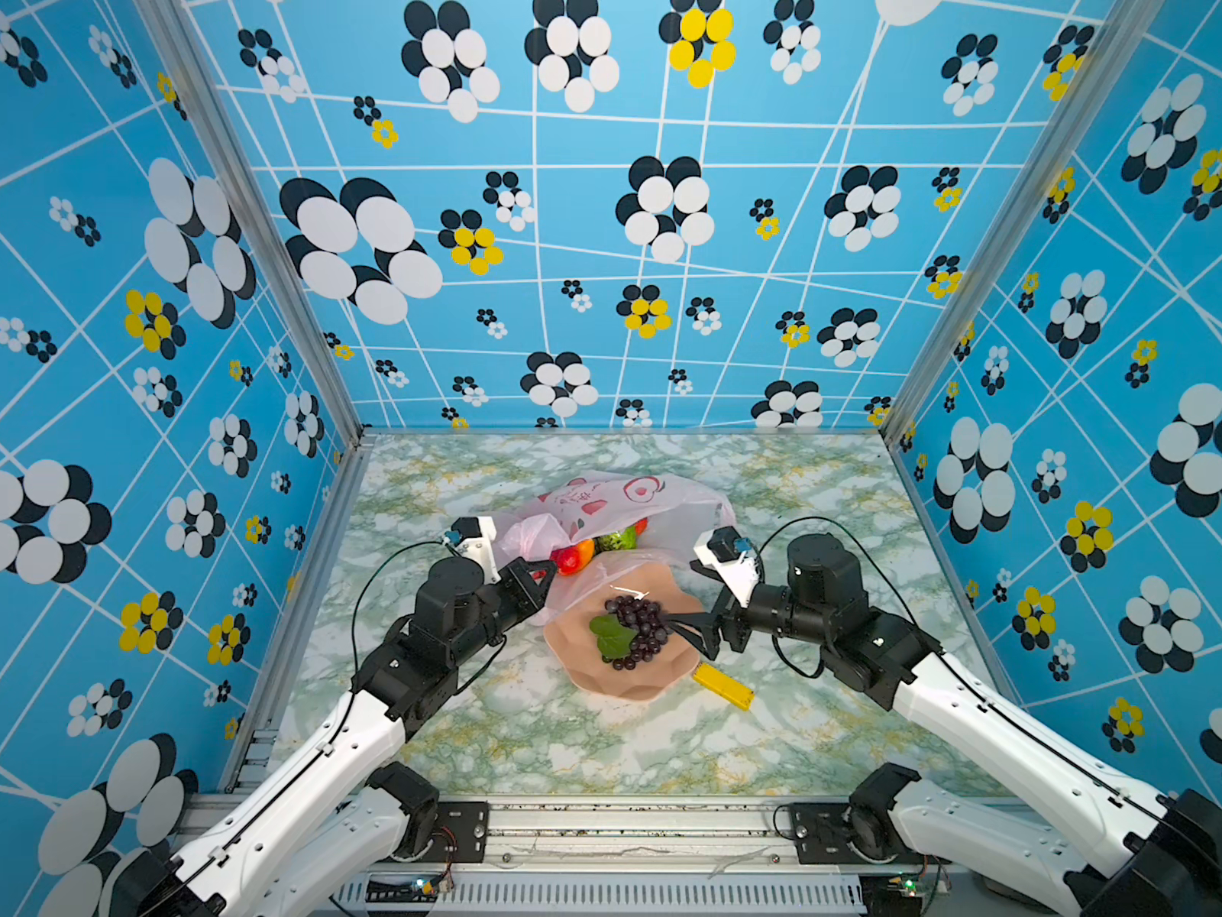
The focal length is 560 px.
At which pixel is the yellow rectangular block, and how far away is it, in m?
(732, 690), 0.868 m
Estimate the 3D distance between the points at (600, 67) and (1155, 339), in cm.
78.6
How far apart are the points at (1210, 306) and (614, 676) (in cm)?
86.3
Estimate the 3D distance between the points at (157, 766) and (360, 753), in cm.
44.2
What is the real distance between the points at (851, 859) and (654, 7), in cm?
112.4
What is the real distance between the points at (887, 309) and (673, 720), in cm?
82.4
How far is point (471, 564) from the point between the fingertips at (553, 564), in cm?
18.5
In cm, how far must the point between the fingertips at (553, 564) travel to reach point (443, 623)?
23.0
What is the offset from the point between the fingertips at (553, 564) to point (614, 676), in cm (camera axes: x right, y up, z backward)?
8.8, -18.9, -10.6
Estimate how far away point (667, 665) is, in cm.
87.4
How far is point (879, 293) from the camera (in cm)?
101.2
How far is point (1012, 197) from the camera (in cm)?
86.8
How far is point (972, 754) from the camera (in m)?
0.49
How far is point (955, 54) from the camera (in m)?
0.75
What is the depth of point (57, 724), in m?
0.60
